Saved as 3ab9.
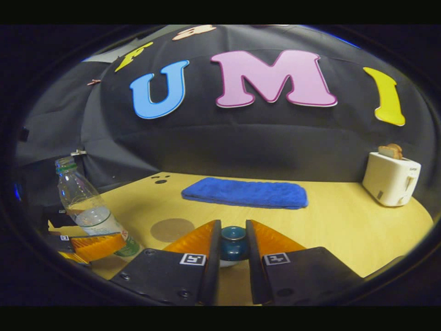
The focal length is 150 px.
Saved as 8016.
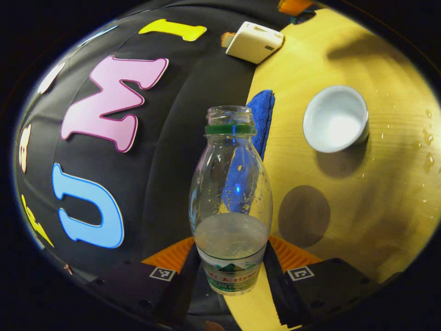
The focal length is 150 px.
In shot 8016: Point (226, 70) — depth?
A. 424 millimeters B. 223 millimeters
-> A
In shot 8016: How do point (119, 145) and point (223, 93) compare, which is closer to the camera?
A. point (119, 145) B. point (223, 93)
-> A
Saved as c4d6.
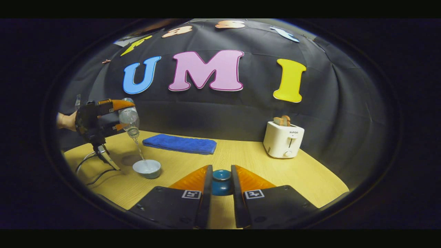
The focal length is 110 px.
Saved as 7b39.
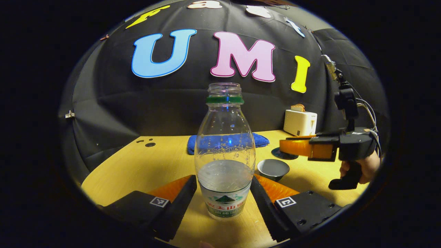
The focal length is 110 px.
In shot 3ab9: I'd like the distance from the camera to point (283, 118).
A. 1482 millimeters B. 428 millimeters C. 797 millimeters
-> B
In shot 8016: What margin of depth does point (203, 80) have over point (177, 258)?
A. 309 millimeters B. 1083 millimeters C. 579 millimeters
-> A
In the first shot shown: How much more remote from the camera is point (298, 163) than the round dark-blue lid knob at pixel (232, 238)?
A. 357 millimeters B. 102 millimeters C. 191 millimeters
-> A
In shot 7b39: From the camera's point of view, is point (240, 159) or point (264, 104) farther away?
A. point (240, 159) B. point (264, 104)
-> B
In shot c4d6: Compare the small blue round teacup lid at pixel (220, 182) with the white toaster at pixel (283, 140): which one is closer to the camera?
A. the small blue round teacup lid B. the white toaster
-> A
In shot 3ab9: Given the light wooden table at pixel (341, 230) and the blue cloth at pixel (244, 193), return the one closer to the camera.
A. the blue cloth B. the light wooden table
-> B
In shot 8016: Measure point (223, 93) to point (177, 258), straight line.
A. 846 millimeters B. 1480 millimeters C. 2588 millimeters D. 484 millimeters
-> D
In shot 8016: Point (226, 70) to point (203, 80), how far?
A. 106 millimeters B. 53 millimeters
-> A
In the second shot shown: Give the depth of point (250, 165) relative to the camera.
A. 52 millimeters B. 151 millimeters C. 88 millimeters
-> C
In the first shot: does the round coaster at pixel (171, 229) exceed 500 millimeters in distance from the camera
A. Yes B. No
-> B
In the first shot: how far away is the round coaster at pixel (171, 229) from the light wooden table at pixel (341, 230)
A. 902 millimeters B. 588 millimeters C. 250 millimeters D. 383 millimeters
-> D
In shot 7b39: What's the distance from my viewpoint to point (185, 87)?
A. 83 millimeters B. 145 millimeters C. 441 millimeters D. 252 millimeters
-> C
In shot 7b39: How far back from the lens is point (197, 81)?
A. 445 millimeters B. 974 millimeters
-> A
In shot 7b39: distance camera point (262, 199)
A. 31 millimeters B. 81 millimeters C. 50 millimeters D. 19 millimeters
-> B
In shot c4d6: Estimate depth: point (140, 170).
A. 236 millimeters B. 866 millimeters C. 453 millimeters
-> A
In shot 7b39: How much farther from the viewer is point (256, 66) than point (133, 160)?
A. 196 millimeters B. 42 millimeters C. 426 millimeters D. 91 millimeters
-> A
